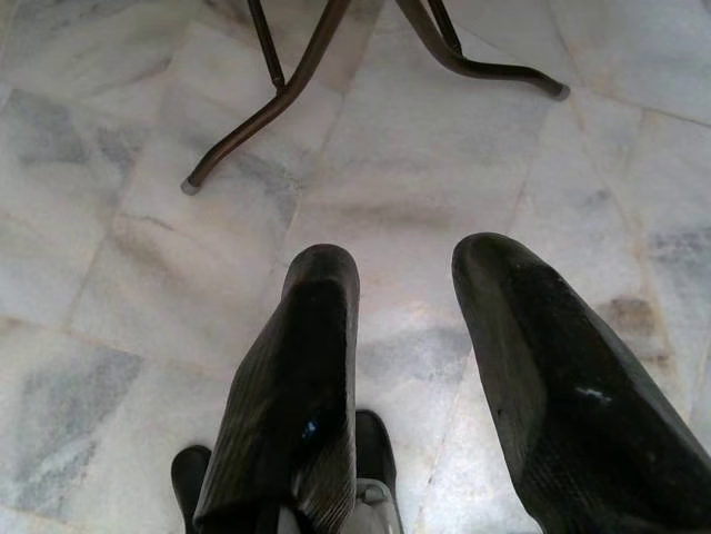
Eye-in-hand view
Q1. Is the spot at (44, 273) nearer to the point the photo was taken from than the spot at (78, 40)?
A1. Yes

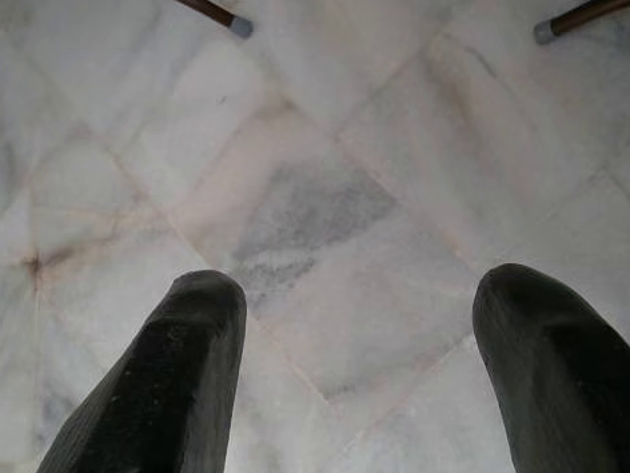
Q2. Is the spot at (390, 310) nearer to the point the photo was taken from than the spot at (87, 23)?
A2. Yes

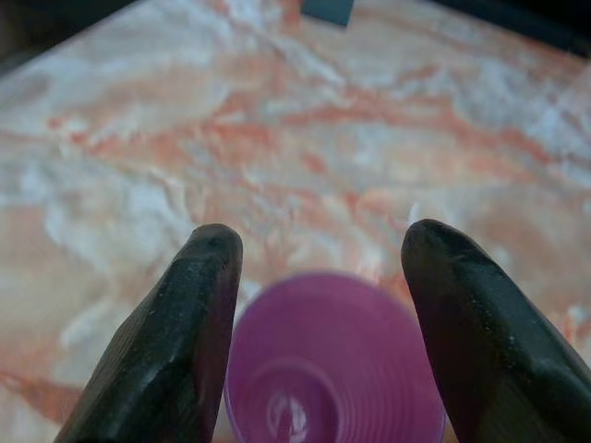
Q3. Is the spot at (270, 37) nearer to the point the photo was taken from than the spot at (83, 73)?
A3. No

